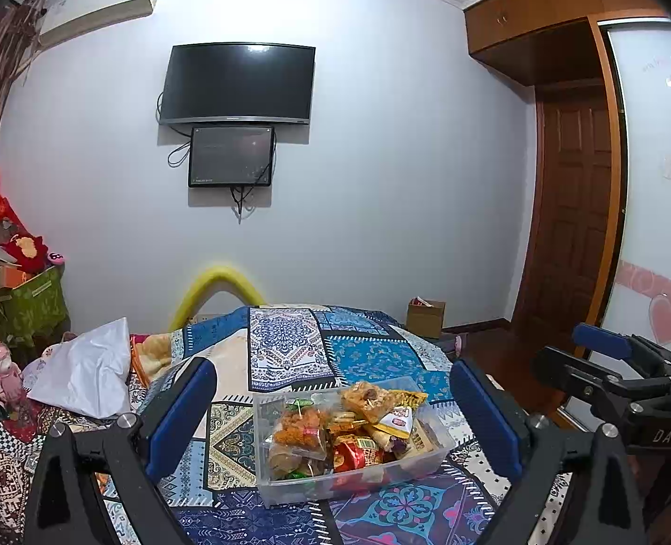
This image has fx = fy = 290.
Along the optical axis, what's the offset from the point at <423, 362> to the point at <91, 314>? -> approx. 1.8ft
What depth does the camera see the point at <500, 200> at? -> approx. 5.9ft
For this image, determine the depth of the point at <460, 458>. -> approx. 1.1ft
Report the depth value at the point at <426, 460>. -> approx. 1.0ft
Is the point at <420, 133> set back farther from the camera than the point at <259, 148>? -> yes
